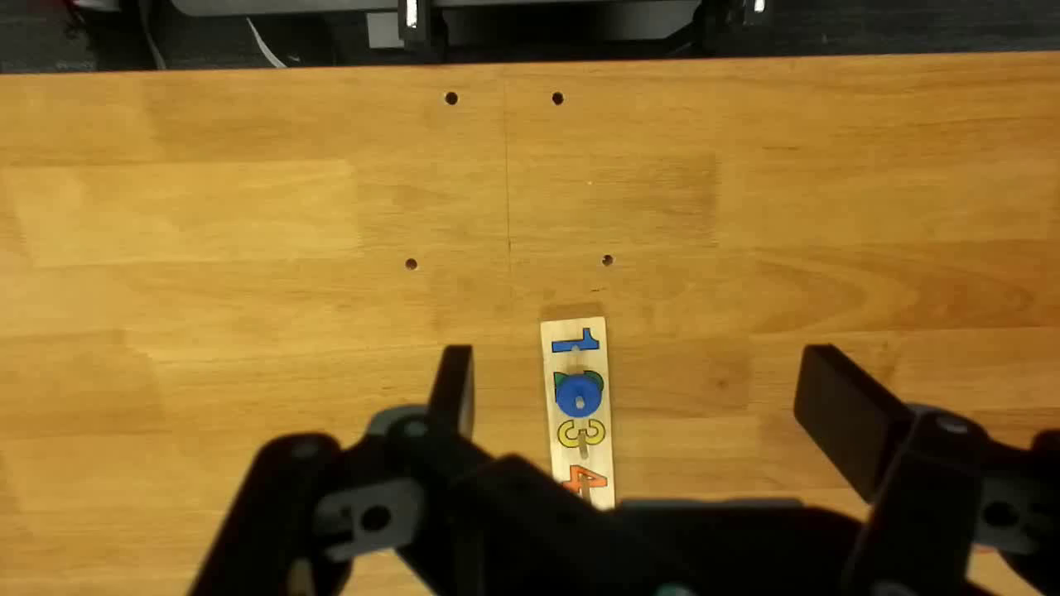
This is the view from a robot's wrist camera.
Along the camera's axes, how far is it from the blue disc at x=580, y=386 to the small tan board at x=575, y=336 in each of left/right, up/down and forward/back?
0.004 m left, 0.043 m up, 0.006 m back
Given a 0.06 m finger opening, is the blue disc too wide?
no
